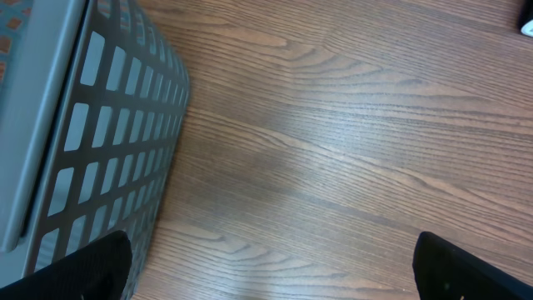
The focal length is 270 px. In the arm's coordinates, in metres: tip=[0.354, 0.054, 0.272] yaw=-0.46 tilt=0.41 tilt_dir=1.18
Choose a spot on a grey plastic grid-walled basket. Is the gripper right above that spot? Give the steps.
Grey plastic grid-walled basket: at (119, 109)
Where the gripper would land: (272, 166)
Error right in the picture ≈ -0.100 m
Error up in the picture ≈ 0.056 m
Picture right, in the arm's axes = (cos(yaw), sin(yaw)) = (cos(-0.46), sin(-0.46)) = (0.896, -0.444)
Picture up, in the arm's axes = (-sin(yaw), cos(yaw)) = (0.444, 0.896)
Move = error right × picture right + error up × picture up = -0.100 × (0.896, -0.444) + 0.056 × (0.444, 0.896) = (-0.065, 0.095) m
Goal = tip + move = (0.354, 0.054) + (-0.065, 0.095) = (0.289, 0.149) m
Length of the move = √((-0.065)² + 0.095²) = 0.115 m
Lined up (within 0.02 m)? 0.115 ≥ 0.02, so no
